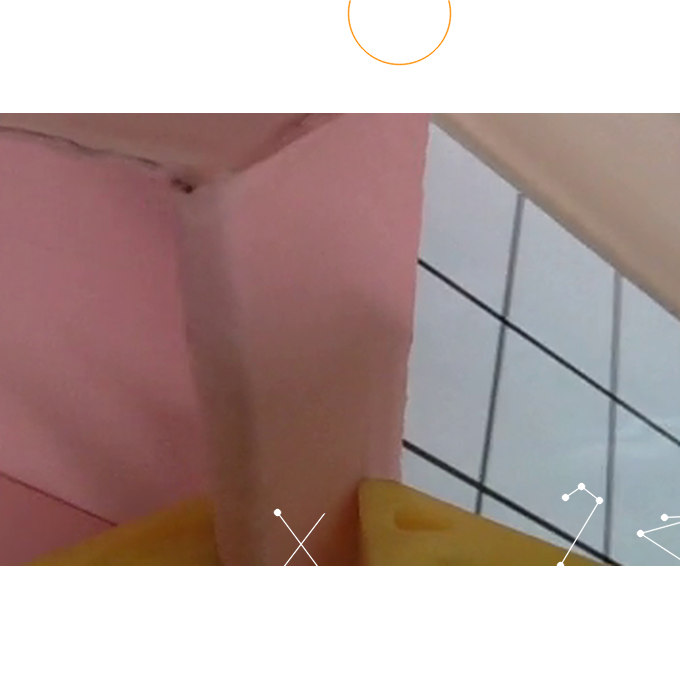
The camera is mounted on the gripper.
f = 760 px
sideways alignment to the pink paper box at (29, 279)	5 cm to the left
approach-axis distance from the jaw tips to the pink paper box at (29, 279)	5 cm
